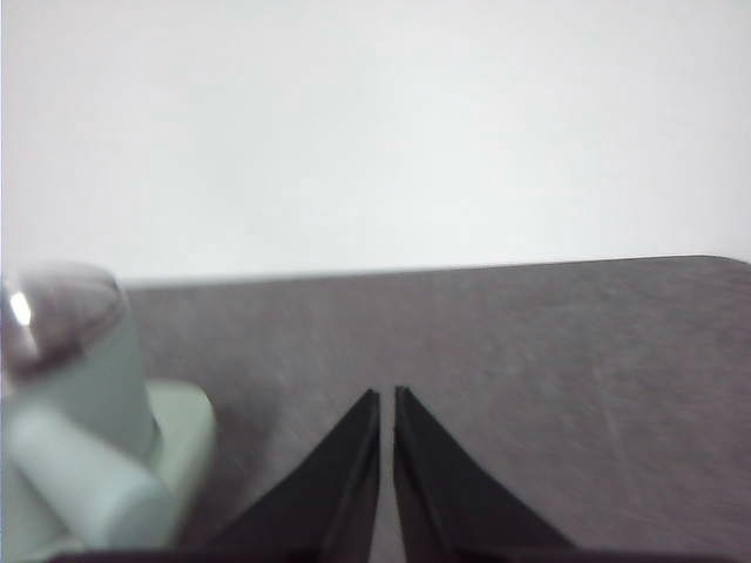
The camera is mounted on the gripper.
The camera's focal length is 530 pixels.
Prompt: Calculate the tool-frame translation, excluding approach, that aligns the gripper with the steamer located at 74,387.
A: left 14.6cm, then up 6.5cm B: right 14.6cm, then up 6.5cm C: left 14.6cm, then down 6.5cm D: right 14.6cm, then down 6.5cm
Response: C

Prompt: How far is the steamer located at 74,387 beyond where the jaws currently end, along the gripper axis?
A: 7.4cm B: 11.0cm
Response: B

